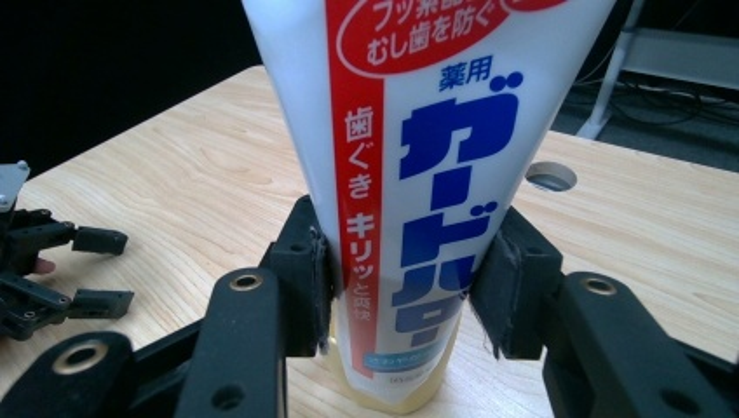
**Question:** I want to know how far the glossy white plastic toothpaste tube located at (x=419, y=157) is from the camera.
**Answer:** 6.0 centimetres

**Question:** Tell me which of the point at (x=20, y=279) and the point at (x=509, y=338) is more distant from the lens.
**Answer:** the point at (x=20, y=279)

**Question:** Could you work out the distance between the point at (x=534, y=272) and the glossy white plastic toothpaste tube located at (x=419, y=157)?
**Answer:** 3.4 centimetres

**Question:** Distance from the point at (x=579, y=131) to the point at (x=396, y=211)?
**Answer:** 172.4 centimetres

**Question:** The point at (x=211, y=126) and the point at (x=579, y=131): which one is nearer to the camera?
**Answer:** the point at (x=211, y=126)

